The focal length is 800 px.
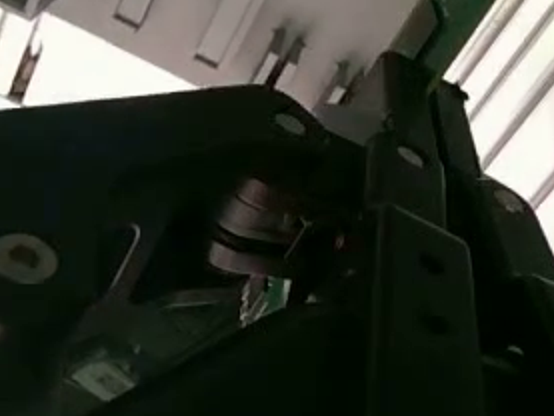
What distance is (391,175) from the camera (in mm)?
115

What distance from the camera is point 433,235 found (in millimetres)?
100

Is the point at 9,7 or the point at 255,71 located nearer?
the point at 9,7

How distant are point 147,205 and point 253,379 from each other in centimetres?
3.1

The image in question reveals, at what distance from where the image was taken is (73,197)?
87 mm

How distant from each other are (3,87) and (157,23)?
10.1cm

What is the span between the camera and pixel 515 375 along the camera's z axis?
0.309 ft

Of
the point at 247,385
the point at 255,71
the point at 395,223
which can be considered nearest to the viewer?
the point at 247,385

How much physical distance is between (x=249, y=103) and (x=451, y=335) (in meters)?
0.049

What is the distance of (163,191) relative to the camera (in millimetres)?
101

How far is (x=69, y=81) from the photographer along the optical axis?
435 millimetres

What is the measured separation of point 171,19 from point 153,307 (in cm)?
30.9

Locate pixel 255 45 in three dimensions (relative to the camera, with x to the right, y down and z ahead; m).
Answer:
(-0.011, -0.082, 0.396)

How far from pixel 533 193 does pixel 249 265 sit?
35.5cm

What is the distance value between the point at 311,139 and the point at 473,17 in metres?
0.064

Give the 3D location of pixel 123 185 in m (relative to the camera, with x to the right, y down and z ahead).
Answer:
(-0.018, -0.003, 0.094)

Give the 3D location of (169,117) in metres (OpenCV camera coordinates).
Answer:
(-0.014, -0.012, 0.106)

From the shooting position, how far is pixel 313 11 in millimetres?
383

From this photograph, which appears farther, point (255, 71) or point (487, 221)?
point (255, 71)

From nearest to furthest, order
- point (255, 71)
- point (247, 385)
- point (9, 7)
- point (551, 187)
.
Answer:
point (247, 385)
point (9, 7)
point (255, 71)
point (551, 187)

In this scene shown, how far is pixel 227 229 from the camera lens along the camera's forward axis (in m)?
0.115

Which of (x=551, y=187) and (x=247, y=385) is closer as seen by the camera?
(x=247, y=385)

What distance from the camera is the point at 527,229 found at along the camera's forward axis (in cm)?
12.3
